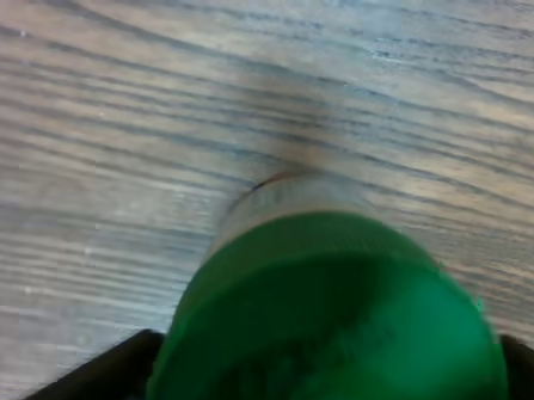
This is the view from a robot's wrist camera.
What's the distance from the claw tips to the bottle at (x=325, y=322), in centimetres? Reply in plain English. The bottle at (x=325, y=322) is located 3.6 cm from the end effector's fingertips.
